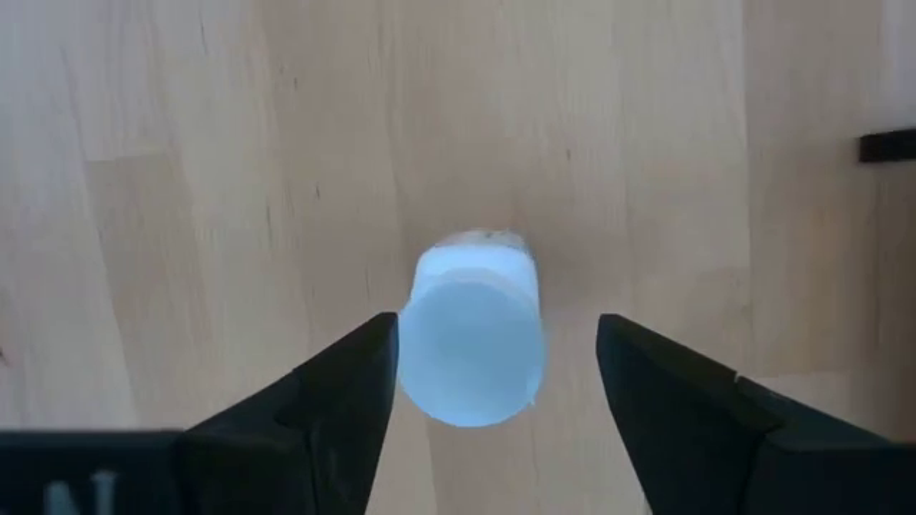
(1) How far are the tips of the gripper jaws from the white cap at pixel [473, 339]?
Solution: My estimate: 0.009 m.
